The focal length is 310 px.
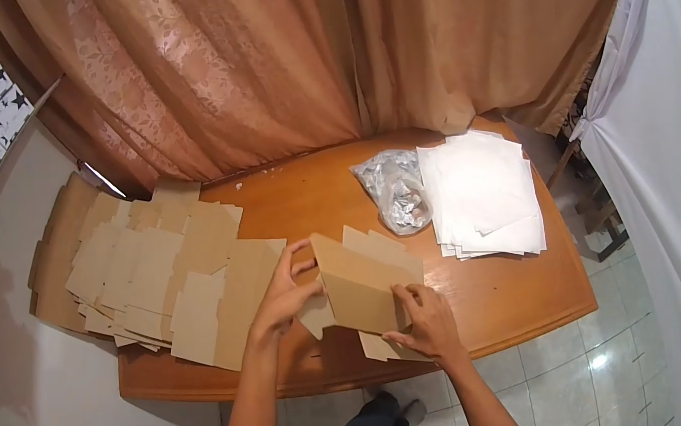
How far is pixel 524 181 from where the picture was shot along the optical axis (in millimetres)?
813

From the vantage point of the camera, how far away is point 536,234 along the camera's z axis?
0.728 metres

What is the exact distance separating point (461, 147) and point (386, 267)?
0.536 meters

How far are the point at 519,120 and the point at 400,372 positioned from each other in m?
1.013

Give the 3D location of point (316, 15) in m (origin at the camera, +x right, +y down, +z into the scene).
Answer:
(-0.059, -0.475, 0.626)

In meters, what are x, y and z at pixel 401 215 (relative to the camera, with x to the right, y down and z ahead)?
(0.168, 0.007, 0.846)

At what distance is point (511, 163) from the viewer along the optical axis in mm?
849

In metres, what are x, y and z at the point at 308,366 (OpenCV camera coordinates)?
(-0.077, 0.364, 0.668)

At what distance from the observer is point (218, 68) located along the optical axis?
677 millimetres

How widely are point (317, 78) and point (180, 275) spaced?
2.304ft

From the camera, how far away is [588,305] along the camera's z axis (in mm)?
620

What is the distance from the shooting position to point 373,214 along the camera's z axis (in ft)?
2.870

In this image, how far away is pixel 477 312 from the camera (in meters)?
0.702

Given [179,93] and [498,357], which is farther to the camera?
[498,357]

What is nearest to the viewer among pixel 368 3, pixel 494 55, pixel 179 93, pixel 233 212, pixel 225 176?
pixel 368 3

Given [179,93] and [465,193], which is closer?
[179,93]

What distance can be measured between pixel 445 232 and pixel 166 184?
963mm

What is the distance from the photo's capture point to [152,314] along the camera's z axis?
2.493 feet

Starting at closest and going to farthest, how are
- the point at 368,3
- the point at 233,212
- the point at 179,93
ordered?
the point at 368,3 < the point at 179,93 < the point at 233,212

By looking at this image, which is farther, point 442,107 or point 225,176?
point 225,176

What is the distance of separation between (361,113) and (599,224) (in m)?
1.497

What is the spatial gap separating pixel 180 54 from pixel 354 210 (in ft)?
2.092

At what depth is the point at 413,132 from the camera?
3.469ft
